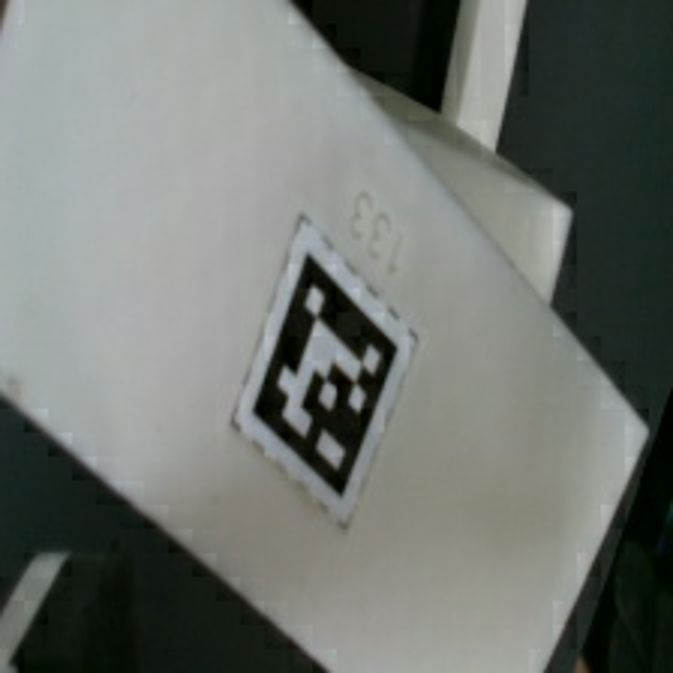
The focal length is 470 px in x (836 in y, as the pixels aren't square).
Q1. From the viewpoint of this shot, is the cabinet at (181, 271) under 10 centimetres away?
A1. Yes.

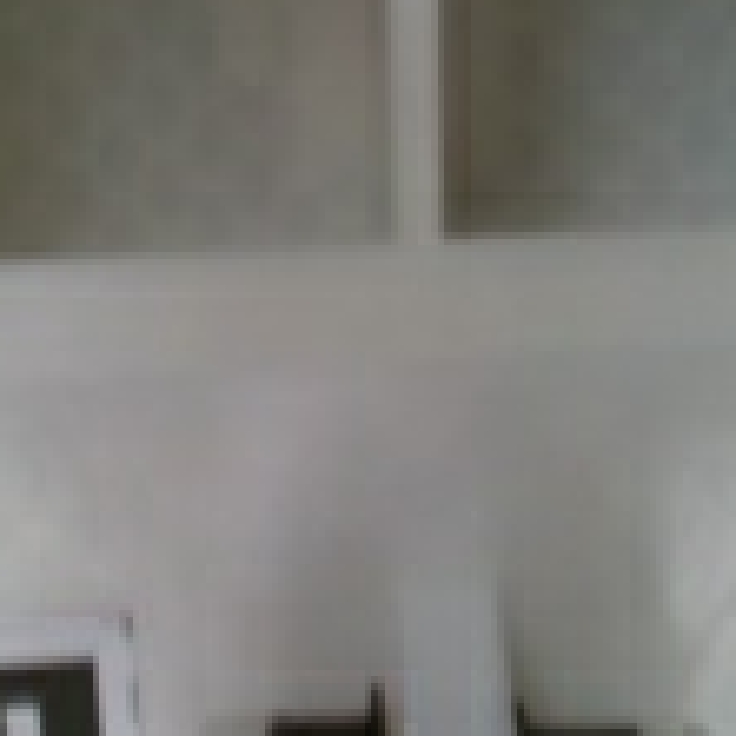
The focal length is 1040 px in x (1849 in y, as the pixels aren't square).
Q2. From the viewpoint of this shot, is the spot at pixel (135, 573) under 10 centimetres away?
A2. Yes.

